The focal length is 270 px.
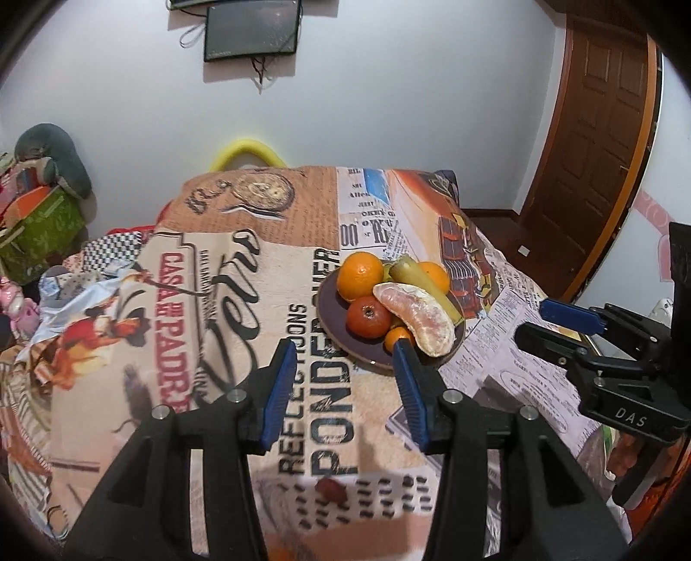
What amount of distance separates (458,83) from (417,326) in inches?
60.87

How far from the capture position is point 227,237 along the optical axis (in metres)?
0.39

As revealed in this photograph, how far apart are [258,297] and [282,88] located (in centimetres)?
108.6

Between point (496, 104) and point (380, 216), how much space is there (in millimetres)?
1556

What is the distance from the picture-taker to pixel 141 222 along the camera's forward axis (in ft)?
3.59

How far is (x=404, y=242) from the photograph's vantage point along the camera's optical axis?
0.46 m

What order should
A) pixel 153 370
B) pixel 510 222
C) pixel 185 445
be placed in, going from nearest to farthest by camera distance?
pixel 185 445 < pixel 153 370 < pixel 510 222

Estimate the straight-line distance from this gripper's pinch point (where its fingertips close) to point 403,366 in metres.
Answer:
0.04

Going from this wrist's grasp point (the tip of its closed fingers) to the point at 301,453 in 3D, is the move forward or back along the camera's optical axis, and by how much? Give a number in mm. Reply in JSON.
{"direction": "forward", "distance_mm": 69}

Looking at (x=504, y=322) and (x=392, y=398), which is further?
(x=504, y=322)

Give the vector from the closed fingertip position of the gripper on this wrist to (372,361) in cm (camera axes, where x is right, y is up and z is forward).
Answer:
(2.7, -5.0, 12.8)

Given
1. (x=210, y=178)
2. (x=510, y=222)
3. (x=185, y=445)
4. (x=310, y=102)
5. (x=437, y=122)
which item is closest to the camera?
(x=185, y=445)

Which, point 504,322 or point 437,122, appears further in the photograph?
point 437,122

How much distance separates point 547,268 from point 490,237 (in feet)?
1.69

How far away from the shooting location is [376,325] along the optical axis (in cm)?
27.8

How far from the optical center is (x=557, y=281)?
144.1 cm

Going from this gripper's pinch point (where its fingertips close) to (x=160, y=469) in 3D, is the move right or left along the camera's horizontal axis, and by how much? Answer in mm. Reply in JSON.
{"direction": "left", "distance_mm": 47}

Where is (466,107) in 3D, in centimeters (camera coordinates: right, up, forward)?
(71.8, 102.0, 123.2)

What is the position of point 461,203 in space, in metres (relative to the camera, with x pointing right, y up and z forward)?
(0.838, 0.539, 1.756)

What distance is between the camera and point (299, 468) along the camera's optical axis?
0.614 ft

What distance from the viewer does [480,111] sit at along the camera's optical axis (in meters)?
1.26

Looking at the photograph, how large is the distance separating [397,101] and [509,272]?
114.9cm

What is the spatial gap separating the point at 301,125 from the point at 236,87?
370mm

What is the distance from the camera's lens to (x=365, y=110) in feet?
3.71

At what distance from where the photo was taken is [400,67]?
3.288 feet

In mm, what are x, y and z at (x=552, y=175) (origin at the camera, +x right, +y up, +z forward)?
(1585, 784, 1469)

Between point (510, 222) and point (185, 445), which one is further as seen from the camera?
point (510, 222)
